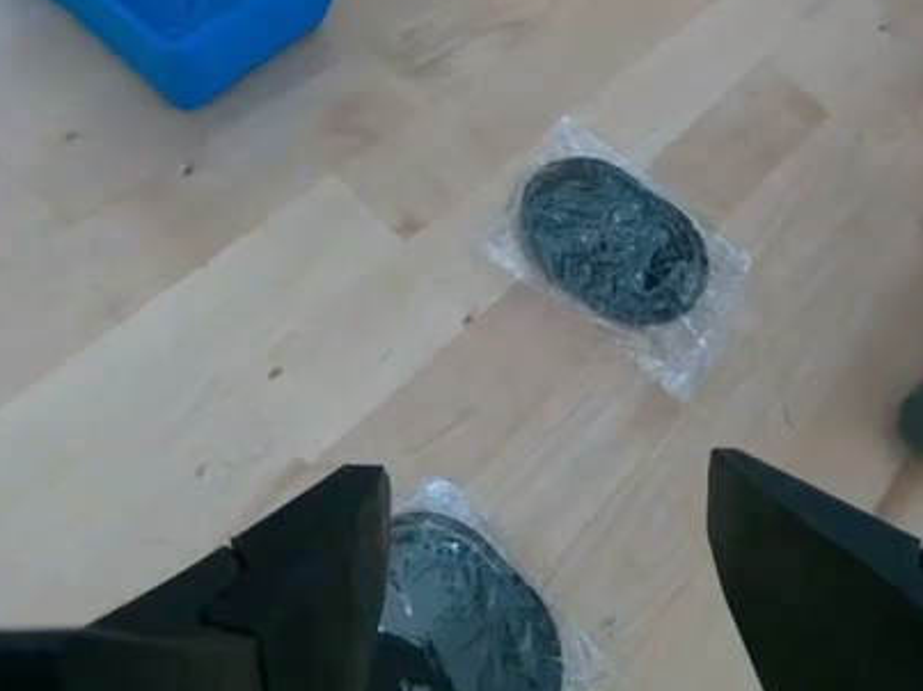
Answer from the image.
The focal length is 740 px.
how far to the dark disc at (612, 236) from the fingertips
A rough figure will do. 26 centimetres away.
